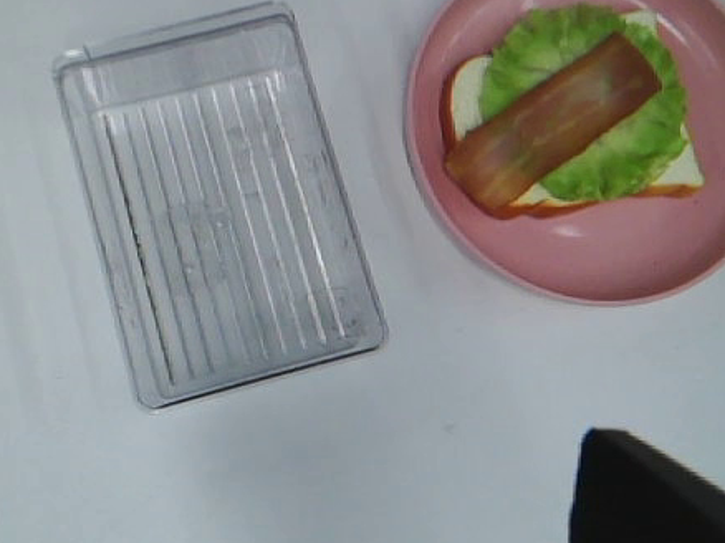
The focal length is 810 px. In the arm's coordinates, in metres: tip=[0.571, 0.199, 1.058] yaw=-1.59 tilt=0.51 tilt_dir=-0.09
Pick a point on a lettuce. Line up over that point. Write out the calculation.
Lettuce: pixel (629, 156)
Where the gripper would land: (239, 424)
Gap right in the picture ≈ 0.214 m
Gap up in the picture ≈ 0.150 m
Picture right, in the arm's axes = (cos(yaw), sin(yaw)) = (cos(-1.59), sin(-1.59)) = (-0.019, -1.000)
Picture up, in the arm's axes = (-sin(yaw), cos(yaw)) = (1.000, -0.019)
Move = gap right × picture right + gap up × picture up = 0.214 × (-0.019, -1.000) + 0.150 × (1.000, -0.019) = (0.146, -0.217) m
Goal = tip + move = (0.571, 0.199) + (0.146, -0.217) = (0.717, -0.018) m
Length of the move = √(0.146² + (-0.217)²) = 0.262 m
Lined up to begin with (within 0.02 m)? 0.262 ≥ 0.02, so no
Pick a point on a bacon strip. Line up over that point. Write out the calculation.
Bacon strip: pixel (552, 123)
Where the gripper would land: (239, 424)
Gap right in the picture ≈ 0.170 m
Gap up in the picture ≈ 0.166 m
Picture right, in the arm's axes = (cos(yaw), sin(yaw)) = (cos(-1.59), sin(-1.59)) = (-0.019, -1.000)
Picture up, in the arm's axes = (-sin(yaw), cos(yaw)) = (1.000, -0.019)
Move = gap right × picture right + gap up × picture up = 0.170 × (-0.019, -1.000) + 0.166 × (1.000, -0.019) = (0.163, -0.173) m
Goal = tip + move = (0.571, 0.199) + (0.163, -0.173) = (0.734, 0.026) m
Length of the move = √(0.163² + (-0.173)²) = 0.238 m
Lined up to begin with (within 0.02 m)? 0.238 ≥ 0.02, so no
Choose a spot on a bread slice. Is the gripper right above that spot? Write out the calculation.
Bread slice: pixel (681, 179)
Where the gripper would land: (239, 424)
Gap right in the picture ≈ 0.244 m
Gap up in the picture ≈ 0.138 m
Picture right, in the arm's axes = (cos(yaw), sin(yaw)) = (cos(-1.59), sin(-1.59)) = (-0.019, -1.000)
Picture up, in the arm's axes = (-sin(yaw), cos(yaw)) = (1.000, -0.019)
Move = gap right × picture right + gap up × picture up = 0.244 × (-0.019, -1.000) + 0.138 × (1.000, -0.019) = (0.133, -0.247) m
Goal = tip + move = (0.571, 0.199) + (0.133, -0.247) = (0.704, -0.048) m
Length of the move = √(0.133² + (-0.247)²) = 0.281 m
Lined up (within 0.02 m)? 0.281 ≥ 0.02, so no
